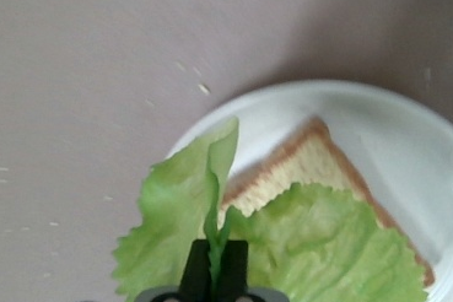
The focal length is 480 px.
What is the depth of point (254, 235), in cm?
16.3
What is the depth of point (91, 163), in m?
0.304
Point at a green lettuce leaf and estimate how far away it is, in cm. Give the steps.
Location: (319, 248)
Edges: (230, 225), (422, 286)
Apparent span = sqrt((422 - 230)**2 + (286 - 225)**2) = 201 px
Actual span ~ 7.5 cm
Distance from the camera = focal length * actual span / apparent span = 480 * 7.5 / 201 = 17.9 cm
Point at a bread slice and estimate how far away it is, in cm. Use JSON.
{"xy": [306, 156], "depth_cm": 25.2}
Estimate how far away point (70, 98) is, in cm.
29.1
